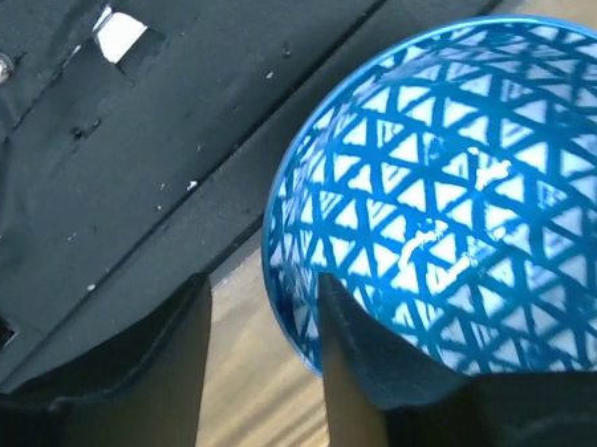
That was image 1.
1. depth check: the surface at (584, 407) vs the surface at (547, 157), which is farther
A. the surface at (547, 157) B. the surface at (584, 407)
A
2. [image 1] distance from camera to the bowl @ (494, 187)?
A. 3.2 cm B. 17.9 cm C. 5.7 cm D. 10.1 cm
B
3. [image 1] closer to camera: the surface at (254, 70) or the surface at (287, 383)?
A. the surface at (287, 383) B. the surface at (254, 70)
B
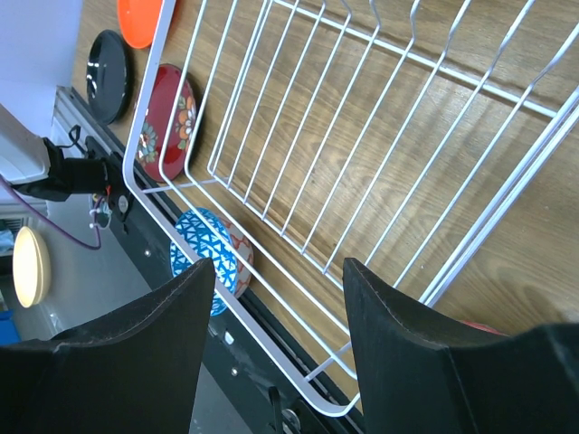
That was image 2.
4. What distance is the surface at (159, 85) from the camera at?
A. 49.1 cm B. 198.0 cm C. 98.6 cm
A
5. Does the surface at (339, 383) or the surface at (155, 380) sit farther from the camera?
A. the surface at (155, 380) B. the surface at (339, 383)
B
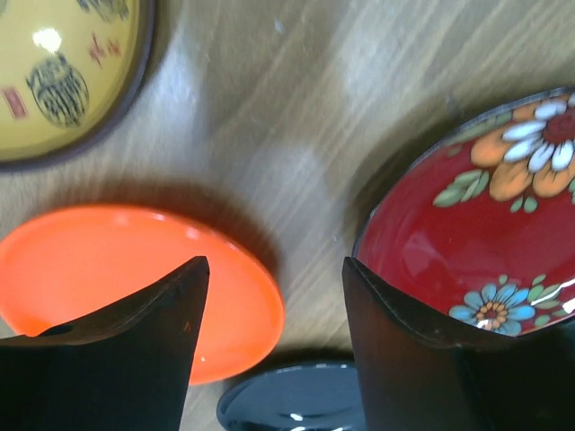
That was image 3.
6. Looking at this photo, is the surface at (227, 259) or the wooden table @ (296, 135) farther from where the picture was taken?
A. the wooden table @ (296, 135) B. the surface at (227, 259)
B
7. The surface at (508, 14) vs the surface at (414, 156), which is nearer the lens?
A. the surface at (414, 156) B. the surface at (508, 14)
B
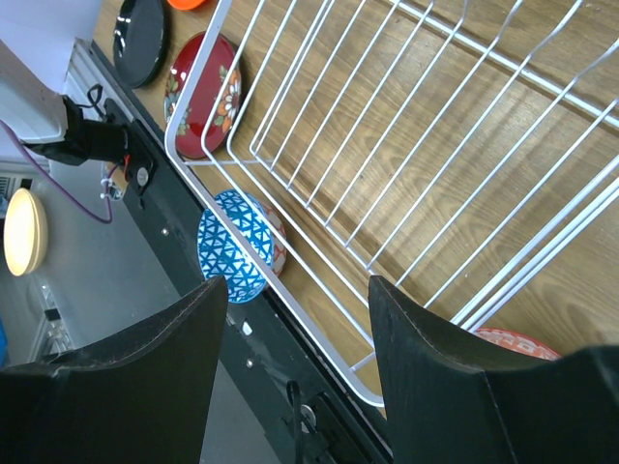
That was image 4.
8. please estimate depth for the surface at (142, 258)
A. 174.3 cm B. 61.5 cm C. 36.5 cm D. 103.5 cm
B
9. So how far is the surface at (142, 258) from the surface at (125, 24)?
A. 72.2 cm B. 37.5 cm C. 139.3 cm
B
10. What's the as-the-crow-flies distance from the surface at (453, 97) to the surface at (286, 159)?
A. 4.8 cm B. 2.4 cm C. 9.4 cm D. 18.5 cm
D
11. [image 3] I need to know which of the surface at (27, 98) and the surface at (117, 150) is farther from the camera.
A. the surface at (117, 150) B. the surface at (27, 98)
A
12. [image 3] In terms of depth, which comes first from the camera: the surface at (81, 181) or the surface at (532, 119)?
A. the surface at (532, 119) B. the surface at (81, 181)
A
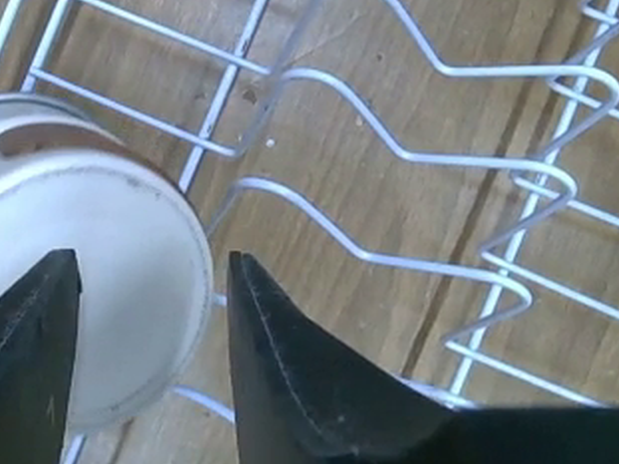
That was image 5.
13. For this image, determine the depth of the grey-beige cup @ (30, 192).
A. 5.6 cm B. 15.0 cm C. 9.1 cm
B
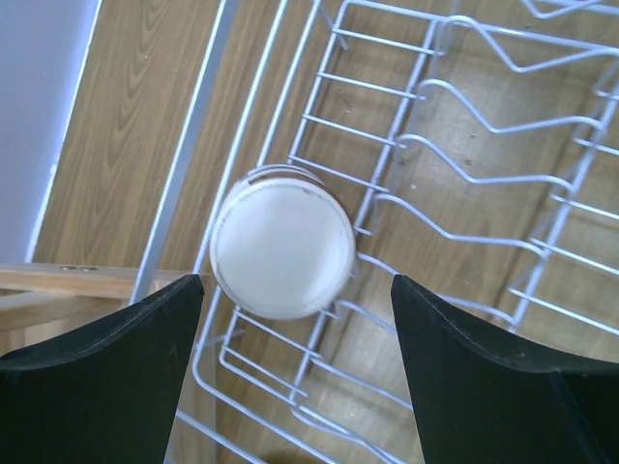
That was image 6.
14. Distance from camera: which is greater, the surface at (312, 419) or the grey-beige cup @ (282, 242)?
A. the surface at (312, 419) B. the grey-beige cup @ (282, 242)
A
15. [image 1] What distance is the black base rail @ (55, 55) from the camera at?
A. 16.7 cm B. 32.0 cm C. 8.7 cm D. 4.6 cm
A
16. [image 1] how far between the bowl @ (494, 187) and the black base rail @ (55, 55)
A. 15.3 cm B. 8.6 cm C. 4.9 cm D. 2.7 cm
A
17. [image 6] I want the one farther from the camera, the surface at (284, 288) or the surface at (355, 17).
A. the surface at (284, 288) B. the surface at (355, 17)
B
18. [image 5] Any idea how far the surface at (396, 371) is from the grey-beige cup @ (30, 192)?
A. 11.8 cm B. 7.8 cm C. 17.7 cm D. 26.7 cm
C
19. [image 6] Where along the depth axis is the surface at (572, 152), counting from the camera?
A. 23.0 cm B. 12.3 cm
A
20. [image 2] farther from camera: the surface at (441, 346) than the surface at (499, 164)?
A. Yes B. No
B
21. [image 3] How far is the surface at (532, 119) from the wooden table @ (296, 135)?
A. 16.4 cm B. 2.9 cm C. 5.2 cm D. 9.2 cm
D
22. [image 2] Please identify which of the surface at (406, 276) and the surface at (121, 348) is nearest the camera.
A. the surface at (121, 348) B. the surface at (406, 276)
A
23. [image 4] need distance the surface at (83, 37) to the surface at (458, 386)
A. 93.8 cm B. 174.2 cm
A
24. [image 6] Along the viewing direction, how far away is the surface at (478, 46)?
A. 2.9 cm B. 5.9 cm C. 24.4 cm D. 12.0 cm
C
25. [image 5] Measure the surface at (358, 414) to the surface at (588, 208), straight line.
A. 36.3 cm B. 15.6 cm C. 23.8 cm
C
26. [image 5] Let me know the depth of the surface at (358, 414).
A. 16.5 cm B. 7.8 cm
B
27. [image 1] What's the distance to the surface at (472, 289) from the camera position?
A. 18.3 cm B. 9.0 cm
A
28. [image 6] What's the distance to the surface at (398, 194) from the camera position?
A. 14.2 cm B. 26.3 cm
B
